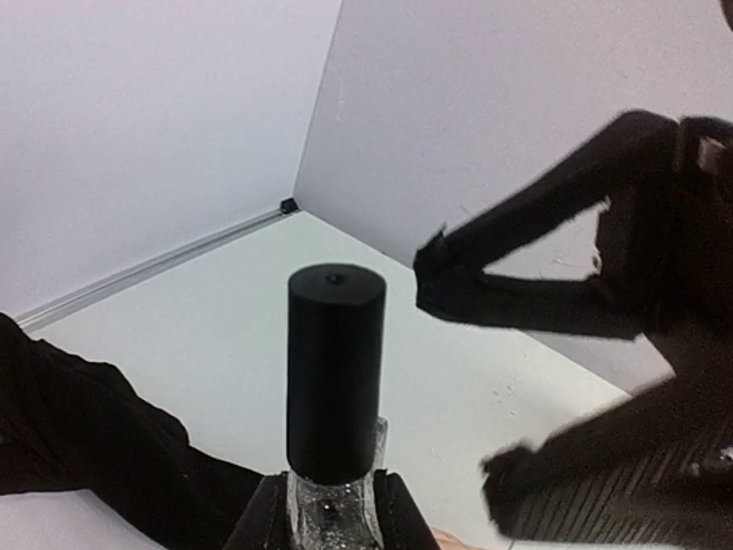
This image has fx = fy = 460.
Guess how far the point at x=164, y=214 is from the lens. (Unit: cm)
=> 55.3 cm
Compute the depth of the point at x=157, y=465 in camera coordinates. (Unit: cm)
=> 27.0 cm
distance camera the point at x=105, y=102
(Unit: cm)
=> 39.5 cm
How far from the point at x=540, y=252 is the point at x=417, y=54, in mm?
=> 337 mm
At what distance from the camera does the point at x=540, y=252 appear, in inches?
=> 24.9 in
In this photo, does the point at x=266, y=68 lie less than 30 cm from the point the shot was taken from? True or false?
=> False
